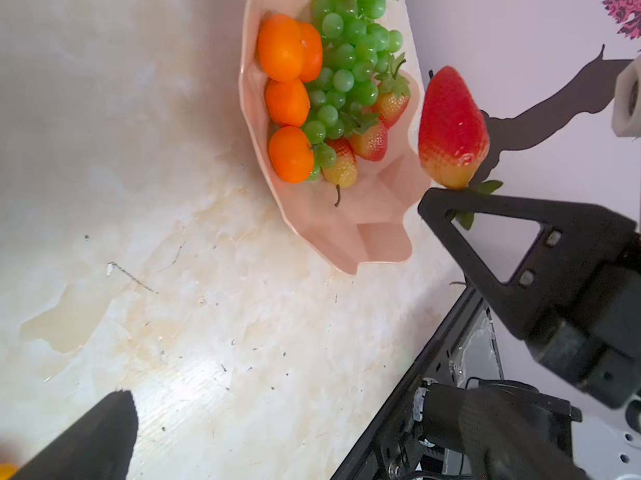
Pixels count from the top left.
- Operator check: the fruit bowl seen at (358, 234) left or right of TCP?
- The answer is right.
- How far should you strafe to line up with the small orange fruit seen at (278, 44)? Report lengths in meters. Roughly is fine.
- 0.01 meters left or so.
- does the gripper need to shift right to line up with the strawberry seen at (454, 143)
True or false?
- True.
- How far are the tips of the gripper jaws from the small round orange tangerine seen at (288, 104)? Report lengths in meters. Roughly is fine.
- Approximately 0.23 meters.
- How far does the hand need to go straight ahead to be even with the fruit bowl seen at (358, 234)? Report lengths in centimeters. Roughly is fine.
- Around 22 centimeters forward.
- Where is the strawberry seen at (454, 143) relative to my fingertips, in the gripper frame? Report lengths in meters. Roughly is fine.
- It's 0.08 meters right, 0.04 meters up and 0.11 meters forward in the gripper's frame.
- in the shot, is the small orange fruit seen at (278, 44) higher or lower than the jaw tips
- In the shot, the small orange fruit seen at (278, 44) appears higher than the jaw tips.
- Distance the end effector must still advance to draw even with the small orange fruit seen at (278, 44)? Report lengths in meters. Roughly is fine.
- Close to 0.21 meters.
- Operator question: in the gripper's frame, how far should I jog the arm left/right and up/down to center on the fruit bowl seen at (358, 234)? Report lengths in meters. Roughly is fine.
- You'd move 0.06 meters right and 0.07 meters down.
